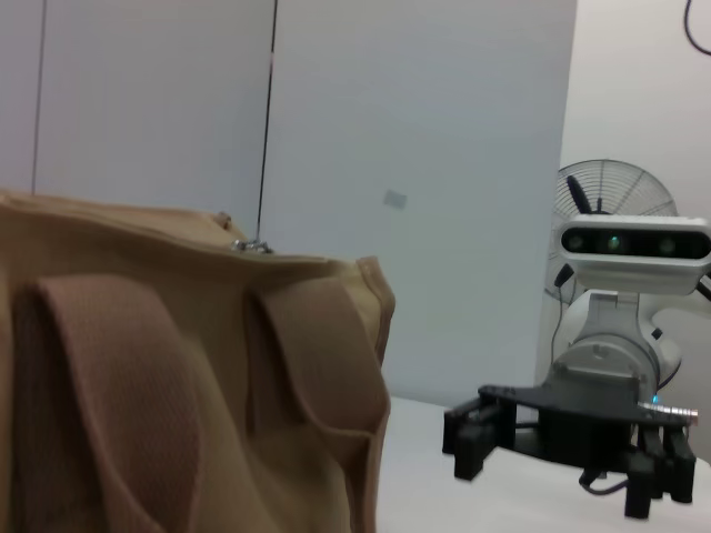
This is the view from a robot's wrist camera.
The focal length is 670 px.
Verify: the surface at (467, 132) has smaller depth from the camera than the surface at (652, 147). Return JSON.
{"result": true}
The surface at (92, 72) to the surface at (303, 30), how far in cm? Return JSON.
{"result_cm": 37.9}
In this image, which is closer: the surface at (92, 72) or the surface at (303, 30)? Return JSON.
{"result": "surface at (92, 72)"}
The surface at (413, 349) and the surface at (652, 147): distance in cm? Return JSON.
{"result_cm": 218.0}
